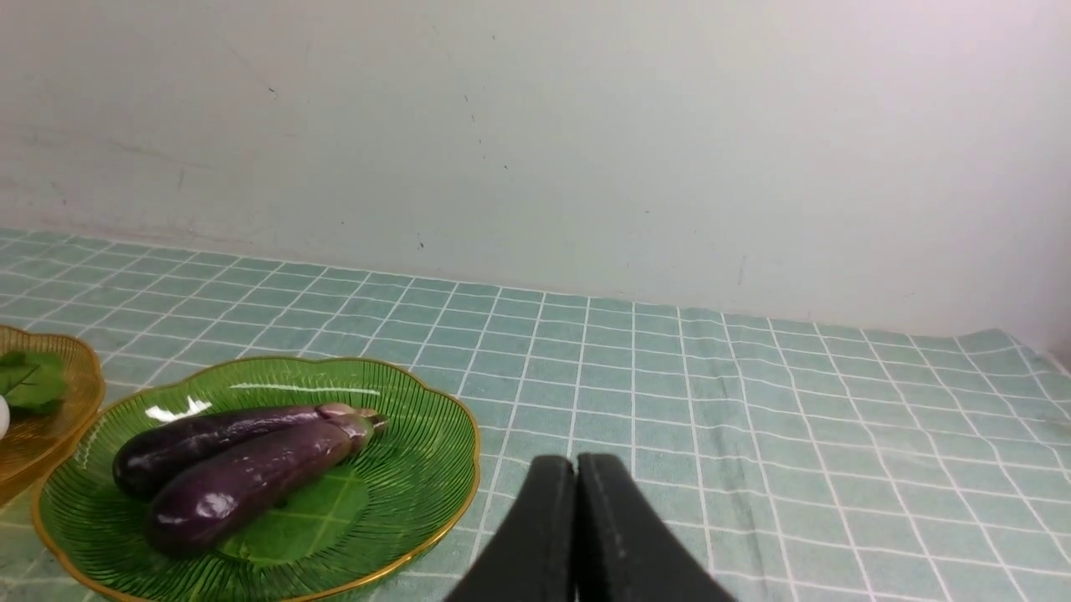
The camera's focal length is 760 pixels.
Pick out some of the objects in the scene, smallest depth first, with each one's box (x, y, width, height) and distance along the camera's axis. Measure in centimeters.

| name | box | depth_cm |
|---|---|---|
| purple eggplant | [144, 415, 231, 143] | 42.6 |
| purple eggplant | [112, 403, 274, 99] | 45.7 |
| green plate | [33, 358, 446, 244] | 48.8 |
| brown bowl | [0, 325, 105, 180] | 51.0 |
| green leafy vegetable | [0, 351, 67, 63] | 54.5 |

